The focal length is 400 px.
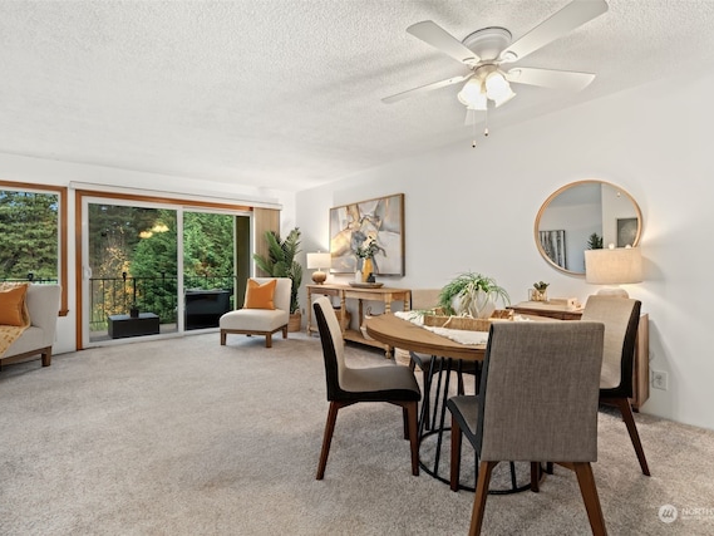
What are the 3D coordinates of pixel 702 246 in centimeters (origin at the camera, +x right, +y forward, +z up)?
(221, 257, 14)

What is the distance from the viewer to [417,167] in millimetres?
4544

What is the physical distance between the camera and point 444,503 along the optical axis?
1729mm

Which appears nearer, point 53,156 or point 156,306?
point 53,156

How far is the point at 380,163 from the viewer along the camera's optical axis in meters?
4.94

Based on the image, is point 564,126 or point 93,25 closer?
point 93,25

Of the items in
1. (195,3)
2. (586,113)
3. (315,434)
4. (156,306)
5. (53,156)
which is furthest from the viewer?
(156,306)

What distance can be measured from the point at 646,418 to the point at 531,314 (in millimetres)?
974

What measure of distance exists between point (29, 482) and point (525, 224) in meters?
3.76

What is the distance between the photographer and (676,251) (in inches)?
105

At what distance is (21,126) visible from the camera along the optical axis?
3.45 metres

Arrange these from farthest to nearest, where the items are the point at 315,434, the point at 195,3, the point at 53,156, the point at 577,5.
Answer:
1. the point at 53,156
2. the point at 315,434
3. the point at 195,3
4. the point at 577,5

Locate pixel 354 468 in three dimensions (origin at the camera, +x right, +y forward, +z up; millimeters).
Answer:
(-14, 2012, -1021)

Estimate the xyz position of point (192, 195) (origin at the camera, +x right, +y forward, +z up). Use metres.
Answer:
(-2.30, 5.50, 1.02)

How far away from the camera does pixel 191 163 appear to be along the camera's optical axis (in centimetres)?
477

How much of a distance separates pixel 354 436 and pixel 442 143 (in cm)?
305

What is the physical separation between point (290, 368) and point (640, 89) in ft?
12.0

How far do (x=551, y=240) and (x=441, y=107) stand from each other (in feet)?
4.66

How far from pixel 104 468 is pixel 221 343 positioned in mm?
2964

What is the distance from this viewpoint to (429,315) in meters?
2.07

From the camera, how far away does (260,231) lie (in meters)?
6.12

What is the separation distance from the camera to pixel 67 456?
2.14 meters

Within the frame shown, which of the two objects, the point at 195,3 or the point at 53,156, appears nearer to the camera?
the point at 195,3
